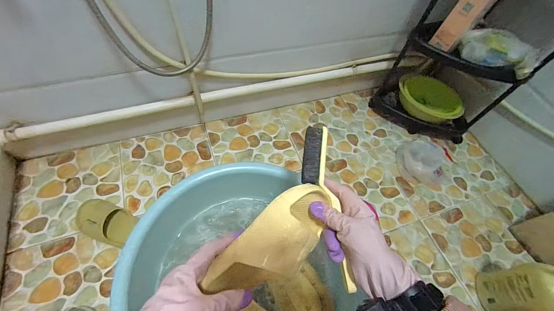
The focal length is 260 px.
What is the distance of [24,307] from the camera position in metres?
0.664

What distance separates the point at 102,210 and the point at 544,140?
4.496ft

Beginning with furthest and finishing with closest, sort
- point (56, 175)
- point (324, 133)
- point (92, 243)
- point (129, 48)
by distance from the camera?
1. point (56, 175)
2. point (92, 243)
3. point (129, 48)
4. point (324, 133)

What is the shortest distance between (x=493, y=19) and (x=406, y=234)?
2.250ft

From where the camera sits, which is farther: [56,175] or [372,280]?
[56,175]

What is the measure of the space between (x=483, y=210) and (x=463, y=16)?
0.630 m

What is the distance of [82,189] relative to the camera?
0.842 meters

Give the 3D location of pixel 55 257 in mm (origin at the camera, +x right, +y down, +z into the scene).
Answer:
(-625, 288, 738)

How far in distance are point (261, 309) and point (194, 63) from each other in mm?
602

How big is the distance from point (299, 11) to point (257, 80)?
278 millimetres

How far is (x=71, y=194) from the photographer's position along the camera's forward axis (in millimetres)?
832

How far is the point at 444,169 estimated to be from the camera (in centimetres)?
96.3

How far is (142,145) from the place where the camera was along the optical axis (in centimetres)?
94.8

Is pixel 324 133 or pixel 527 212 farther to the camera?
pixel 527 212

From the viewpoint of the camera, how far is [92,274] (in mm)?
719

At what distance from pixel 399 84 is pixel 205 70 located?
72.1 cm

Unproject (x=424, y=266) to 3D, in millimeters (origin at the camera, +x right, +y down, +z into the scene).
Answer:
(443, 335, 787)

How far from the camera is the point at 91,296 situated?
2.258 feet

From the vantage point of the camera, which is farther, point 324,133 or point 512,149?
point 512,149

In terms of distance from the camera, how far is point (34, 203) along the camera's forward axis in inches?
31.71

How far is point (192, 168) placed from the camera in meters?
0.915

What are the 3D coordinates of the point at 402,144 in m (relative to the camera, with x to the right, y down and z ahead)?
(0.474, -0.041, 0.986)

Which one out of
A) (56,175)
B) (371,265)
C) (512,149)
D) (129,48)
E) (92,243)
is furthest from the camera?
(512,149)
